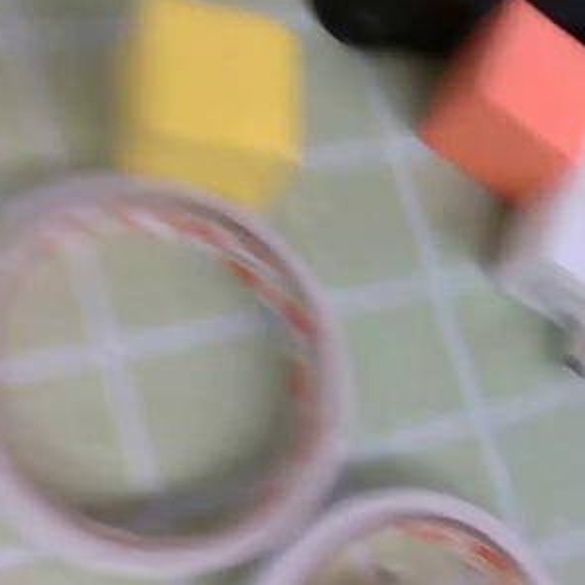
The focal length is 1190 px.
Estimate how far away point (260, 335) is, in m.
0.313
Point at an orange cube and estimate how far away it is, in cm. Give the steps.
Position in the image: (520, 93)
Edge pixels: (466, 174), (570, 35)
Span in pixels = √((570 - 466)² + (174 - 35)²) = 174 px
True span ≈ 5.0 cm
Distance = focal length · true span / span in pixels = 1190 · 5.0 / 174 = 34.2 cm
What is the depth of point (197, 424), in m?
0.299
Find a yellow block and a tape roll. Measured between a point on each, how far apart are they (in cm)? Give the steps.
Yellow block: pixel (209, 73), depth ≈ 28.5 cm
Tape roll: pixel (91, 205), depth ≈ 28.4 cm
Gap in the image plane ≈ 4.2 cm
Depth gap = 28.5 - 28.4 = 0.1 cm
Total distance = √(gap in the image plane² + depth gap²) = √(4.2² + 0.1²) = 4.2 cm
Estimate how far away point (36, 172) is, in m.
0.298
